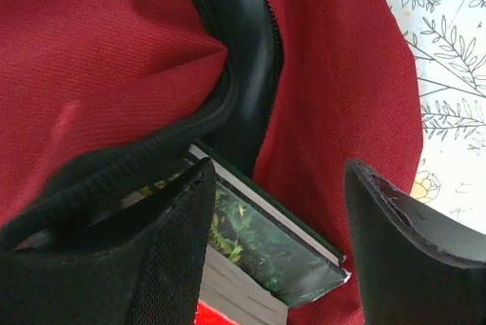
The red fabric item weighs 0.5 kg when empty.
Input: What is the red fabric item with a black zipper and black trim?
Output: A bag
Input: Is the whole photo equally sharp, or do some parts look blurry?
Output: Some parts look blurry, especially the nearby fabric on the left.
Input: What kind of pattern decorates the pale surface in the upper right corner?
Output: It has a printed pattern of leafy sprigs and flowers on a white background.
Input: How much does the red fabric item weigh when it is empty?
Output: It weighs 0.5 kg when empty.
